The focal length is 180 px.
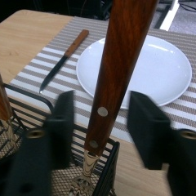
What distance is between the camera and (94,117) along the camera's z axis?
89 millimetres

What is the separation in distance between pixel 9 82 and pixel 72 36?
191mm

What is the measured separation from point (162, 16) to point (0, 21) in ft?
4.427

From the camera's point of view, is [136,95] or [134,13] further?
[136,95]

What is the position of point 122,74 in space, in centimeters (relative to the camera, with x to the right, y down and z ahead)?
(1.1, -1.0, 8.1)

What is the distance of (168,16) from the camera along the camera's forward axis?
1573 millimetres

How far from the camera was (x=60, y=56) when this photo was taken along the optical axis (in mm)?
386

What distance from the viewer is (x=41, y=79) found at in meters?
0.343

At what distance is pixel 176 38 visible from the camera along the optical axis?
0.403 meters

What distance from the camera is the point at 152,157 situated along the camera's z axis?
0.077 metres

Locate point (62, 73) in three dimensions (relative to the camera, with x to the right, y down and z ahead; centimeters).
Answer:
(-7.2, -5.0, 35.2)

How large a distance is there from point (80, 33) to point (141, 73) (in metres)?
0.184

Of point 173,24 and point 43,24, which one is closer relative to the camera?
point 43,24

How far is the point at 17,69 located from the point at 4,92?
26.8 cm

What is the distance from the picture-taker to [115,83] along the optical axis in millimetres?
84

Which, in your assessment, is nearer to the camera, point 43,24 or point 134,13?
point 134,13

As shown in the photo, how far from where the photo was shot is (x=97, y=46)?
38.2 centimetres
